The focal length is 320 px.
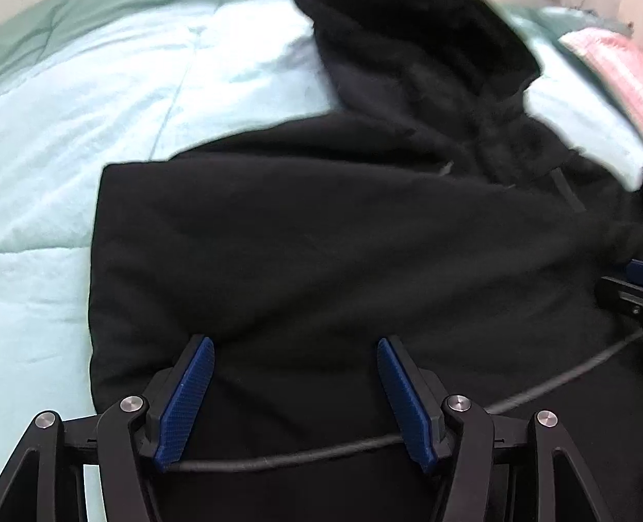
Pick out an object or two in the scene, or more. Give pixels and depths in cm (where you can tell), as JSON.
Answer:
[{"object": "light mint-green quilt", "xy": [20, 162]}, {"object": "large black hooded jacket", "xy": [330, 234], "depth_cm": 11.5}, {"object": "pink blanket", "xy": [640, 74]}]

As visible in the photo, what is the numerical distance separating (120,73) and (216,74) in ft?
0.42

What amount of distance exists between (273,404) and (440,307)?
70mm

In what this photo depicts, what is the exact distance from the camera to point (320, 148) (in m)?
0.16

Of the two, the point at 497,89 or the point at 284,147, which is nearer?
the point at 284,147

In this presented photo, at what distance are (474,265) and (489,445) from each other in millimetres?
75

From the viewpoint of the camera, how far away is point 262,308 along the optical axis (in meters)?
0.11

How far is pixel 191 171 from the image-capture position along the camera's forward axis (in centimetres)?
11.5

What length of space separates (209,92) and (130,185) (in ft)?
0.54

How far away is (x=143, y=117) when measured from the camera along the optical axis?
0.21 metres

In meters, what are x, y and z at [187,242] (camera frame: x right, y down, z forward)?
(-0.049, -0.006, 0.108)

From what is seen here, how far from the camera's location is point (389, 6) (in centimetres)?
23.7

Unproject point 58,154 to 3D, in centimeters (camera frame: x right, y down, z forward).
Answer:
(-20.9, -8.5, 17.9)

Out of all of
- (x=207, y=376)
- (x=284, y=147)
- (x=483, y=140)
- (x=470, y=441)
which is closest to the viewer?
(x=470, y=441)

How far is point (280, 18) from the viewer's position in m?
0.35

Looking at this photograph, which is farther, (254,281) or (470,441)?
(254,281)

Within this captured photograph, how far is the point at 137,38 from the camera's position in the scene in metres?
0.32

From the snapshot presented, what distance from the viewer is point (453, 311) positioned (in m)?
0.11
